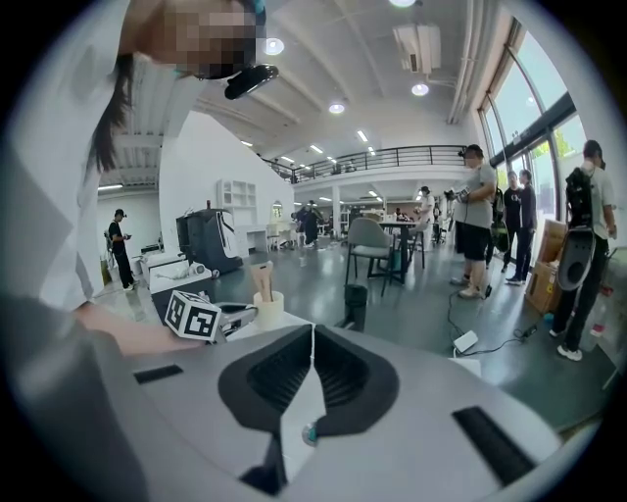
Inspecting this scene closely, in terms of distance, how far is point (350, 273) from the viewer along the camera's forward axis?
222.0 centimetres

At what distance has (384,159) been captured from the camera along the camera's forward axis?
5.145 m

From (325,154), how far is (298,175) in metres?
2.381

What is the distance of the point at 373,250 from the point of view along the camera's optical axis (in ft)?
5.555

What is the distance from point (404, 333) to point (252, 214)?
4.086 metres

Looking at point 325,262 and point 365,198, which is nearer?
point 325,262

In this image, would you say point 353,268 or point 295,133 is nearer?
point 353,268

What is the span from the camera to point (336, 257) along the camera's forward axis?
3274 mm

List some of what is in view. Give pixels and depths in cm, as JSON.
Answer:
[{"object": "cup", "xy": [267, 306], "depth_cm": 37.2}]

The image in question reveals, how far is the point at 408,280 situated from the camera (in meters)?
1.813

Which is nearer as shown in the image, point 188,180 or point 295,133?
point 188,180

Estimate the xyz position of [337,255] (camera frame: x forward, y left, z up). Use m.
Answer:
(3.442, -0.496, -0.110)

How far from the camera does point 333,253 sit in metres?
3.634

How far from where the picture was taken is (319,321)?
1169mm

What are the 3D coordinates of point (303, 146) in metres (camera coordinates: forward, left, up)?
(6.822, 0.699, 5.497)

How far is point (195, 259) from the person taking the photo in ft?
6.812

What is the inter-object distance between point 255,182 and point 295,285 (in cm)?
338.3

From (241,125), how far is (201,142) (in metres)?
4.635
